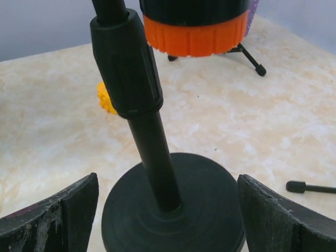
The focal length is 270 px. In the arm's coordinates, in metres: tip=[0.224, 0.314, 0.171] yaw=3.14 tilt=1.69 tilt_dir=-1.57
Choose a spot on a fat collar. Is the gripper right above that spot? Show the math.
Fat collar: at (126, 63)
Spot straight below the gripper: (167, 199)
Error right in the picture ≈ -0.016 m
Error up in the picture ≈ 0.003 m
Picture right, in the arm's axes = (cos(yaw), sin(yaw)) = (cos(3.14), sin(3.14)) = (-1.000, 0.002)
Picture up, in the arm's axes = (-sin(yaw), cos(yaw)) = (-0.002, -1.000)
Move = error right · picture right + error up · picture up = -0.016 · (-1.000, 0.002) + 0.003 · (-0.002, -1.000) = (0.016, -0.003) m
Goal = tip + move = (0.224, 0.314) + (0.016, -0.003) = (0.240, 0.311) m
Length of the move = √(0.016² + (-0.003)²) = 0.016 m
Lined up (within 0.02 m)? 0.016 < 0.02, so yes
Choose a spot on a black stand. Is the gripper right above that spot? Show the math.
Black stand: at (157, 158)
Spot straight below the gripper: (167, 199)
Error right in the picture ≈ -0.005 m
Error up in the picture ≈ 0.005 m
Picture right, in the arm's axes = (cos(yaw), sin(yaw)) = (cos(3.14), sin(3.14)) = (-1.000, 0.002)
Picture up, in the arm's axes = (-sin(yaw), cos(yaw)) = (-0.002, -1.000)
Move = error right · picture right + error up · picture up = -0.005 · (-1.000, 0.002) + 0.005 · (-0.002, -1.000) = (0.005, -0.005) m
Goal = tip + move = (0.224, 0.314) + (0.005, -0.005) = (0.229, 0.309) m
Length of the move = √(0.005² + (-0.005)²) = 0.007 m
Lined up (within 0.02 m)? 0.007 < 0.02, so yes
